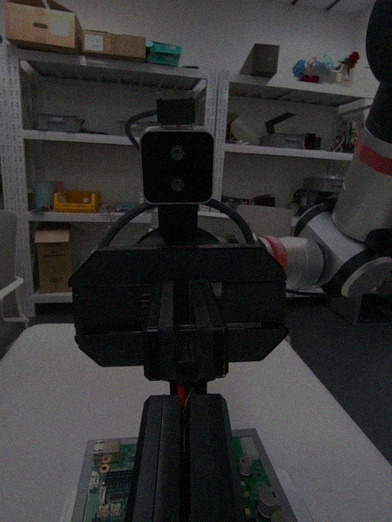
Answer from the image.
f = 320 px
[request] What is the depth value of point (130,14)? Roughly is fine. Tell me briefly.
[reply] Close to 8 feet.
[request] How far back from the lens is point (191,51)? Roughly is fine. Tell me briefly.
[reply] Roughly 8 feet from the viewpoint.
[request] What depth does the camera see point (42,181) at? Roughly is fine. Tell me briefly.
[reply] Roughly 9 feet.
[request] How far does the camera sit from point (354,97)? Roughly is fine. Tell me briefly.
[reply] It's 8 feet away.
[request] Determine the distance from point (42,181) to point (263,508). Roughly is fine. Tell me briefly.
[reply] I'd say 9 feet.
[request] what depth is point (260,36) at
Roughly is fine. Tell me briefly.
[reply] Maybe 9 feet.
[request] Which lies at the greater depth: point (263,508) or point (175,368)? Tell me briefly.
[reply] Point (263,508) is more distant.
